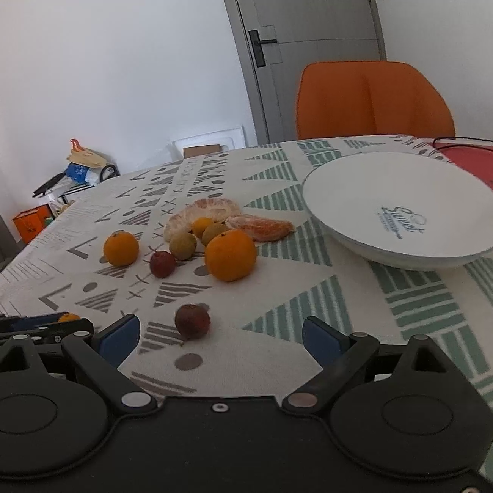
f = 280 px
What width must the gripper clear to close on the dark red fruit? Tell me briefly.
2.5 centimetres or so.

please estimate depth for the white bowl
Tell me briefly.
It's 24.0 centimetres away.

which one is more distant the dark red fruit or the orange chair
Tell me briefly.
The more distant is the orange chair.

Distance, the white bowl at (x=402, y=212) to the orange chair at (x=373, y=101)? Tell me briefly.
It comes to 60.2 centimetres.

